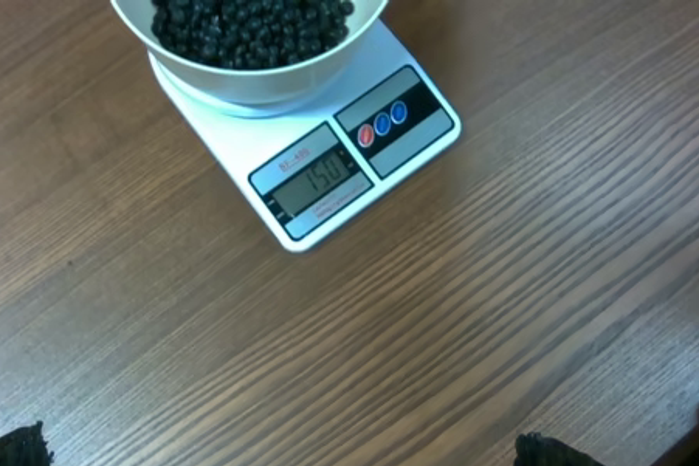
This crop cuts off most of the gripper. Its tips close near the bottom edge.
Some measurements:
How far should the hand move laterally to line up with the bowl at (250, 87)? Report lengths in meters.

About 0.024 meters to the left.

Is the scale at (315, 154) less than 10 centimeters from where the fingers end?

No

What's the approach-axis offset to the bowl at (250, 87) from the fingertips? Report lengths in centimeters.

22.0 centimeters or so.

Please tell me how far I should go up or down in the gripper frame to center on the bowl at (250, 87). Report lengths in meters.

Shift 0.046 meters up.

